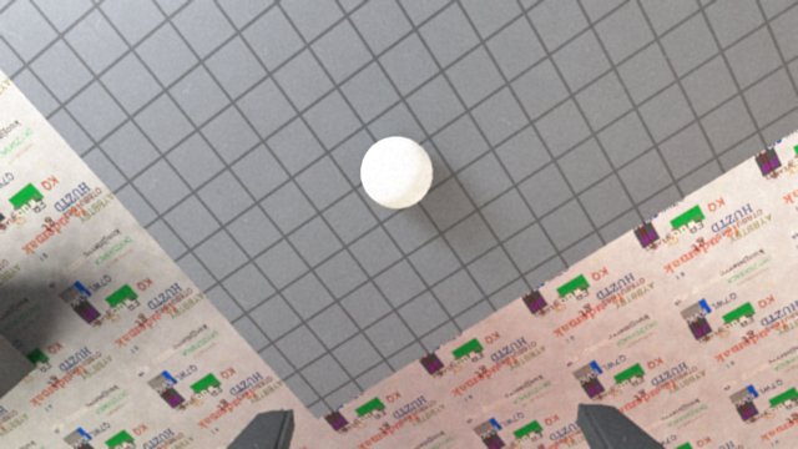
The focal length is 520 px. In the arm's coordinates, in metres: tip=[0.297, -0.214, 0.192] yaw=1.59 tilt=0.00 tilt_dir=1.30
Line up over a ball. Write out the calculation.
Ball: at (397, 172)
Going straight down, the gripper lands at: (407, 183)
Offset right in the image: about -0.008 m
Offset up in the image: about 0.009 m
Image right, in the arm's axes = (cos(yaw), sin(yaw)) = (cos(1.59), sin(1.59)) = (-0.019, 1.000)
Image up, in the arm's axes = (-sin(yaw), cos(yaw)) = (-1.000, -0.019)
Move = offset right * image right + offset up * image up = -0.008 * (-0.019, 1.000) + 0.009 * (-1.000, -0.019) = (-0.009, -0.008) m
New position = tip + move = (0.297, -0.214) + (-0.009, -0.008) = (0.288, -0.222) m
Length of the move = sqrt((-0.009)^2 + (-0.008)^2) = 0.012 m
Lined up already (within 0.02 m)? 0.012 < 0.02, so yes
